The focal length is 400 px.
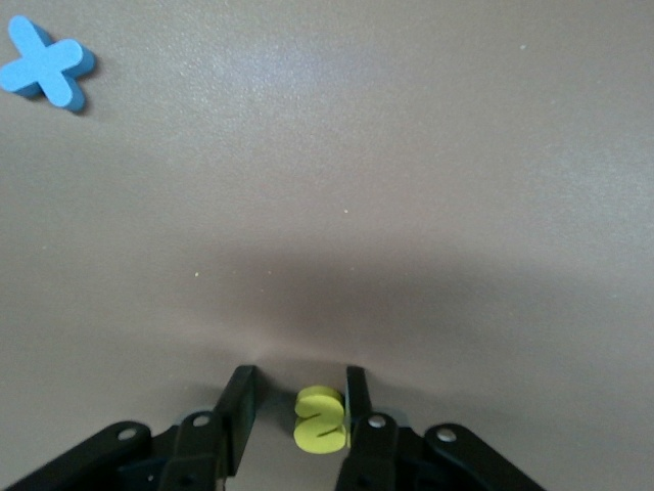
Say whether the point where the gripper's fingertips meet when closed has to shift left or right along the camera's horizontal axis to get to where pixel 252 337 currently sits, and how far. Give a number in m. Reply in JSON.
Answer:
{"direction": "left", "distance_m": 0.019}

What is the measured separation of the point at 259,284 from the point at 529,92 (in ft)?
0.403

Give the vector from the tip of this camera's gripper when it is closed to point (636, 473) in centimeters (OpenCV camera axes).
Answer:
(13.9, 3.5, 0.1)

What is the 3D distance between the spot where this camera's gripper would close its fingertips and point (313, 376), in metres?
0.011

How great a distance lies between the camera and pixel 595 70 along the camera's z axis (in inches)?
5.60

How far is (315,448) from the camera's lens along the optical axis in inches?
5.99

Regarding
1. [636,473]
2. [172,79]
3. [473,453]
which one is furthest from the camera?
[636,473]

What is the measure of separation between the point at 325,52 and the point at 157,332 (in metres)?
0.123

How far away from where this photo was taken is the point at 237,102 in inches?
5.62

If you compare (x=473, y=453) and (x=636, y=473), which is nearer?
(x=473, y=453)

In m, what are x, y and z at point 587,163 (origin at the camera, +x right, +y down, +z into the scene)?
(0.096, -0.031, 0.147)

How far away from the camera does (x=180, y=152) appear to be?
14.5 centimetres

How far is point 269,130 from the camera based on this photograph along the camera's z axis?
5.67 inches

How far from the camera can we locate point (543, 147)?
0.146 meters

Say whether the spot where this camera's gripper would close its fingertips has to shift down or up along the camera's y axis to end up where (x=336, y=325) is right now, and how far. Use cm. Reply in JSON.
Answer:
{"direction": "up", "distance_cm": 2.9}

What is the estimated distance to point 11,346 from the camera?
15.5cm

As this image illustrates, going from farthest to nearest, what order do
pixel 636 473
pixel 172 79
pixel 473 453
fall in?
pixel 636 473, pixel 172 79, pixel 473 453

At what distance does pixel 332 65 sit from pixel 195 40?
0.163 feet

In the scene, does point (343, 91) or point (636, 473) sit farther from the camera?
point (636, 473)

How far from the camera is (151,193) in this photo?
0.147 meters

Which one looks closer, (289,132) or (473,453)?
(473,453)

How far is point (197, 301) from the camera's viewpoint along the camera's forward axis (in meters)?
0.153

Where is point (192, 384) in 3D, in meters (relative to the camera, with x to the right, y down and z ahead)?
(-0.055, 0.055, 0.157)

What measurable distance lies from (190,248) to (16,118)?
78mm

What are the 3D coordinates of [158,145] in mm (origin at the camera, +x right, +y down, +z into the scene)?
(-63, -37, 145)

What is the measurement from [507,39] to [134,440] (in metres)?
0.176
